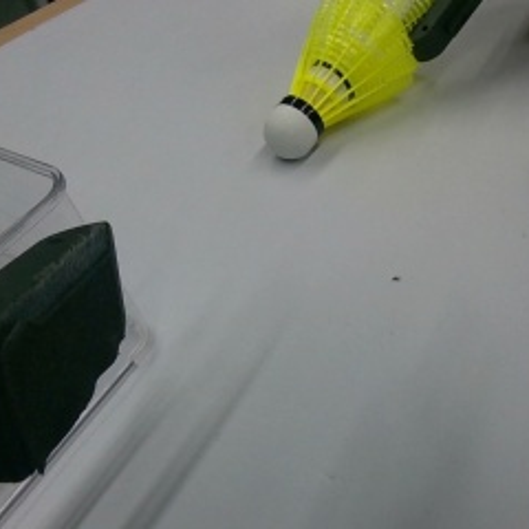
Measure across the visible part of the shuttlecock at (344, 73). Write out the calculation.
True span ~ 5.3 cm
Edges: (300, 53), (392, 96)
Span in the image = sqrt((392 - 300)**2 + (96 - 53)**2) = 102 px
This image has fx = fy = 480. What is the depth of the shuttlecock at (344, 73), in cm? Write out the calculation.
Distance from the camera = focal length * true span / span in the image = 480 * 5.3 / 102 = 24.9 cm
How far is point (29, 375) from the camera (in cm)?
6.6
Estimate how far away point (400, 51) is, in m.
0.24
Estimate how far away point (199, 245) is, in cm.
21.4
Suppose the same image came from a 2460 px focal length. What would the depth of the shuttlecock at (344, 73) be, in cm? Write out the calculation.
Distance from the camera = focal length * true span / span in the image = 2460 * 5.3 / 102 = 127.8 cm
